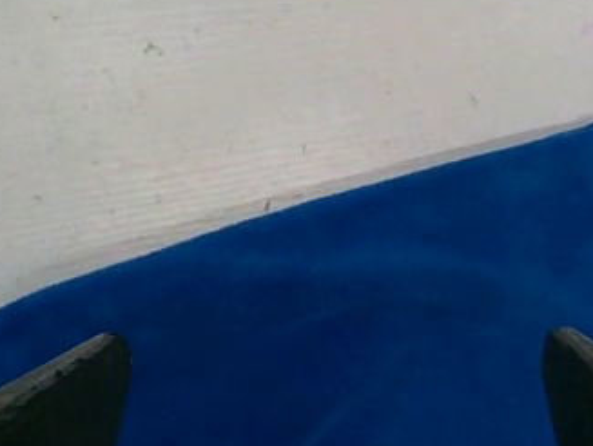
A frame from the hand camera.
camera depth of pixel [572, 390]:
13 cm
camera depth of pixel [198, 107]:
26 cm
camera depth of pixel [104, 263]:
24 cm
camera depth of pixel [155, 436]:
23 cm
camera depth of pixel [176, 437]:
23 cm
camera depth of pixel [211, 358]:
24 cm
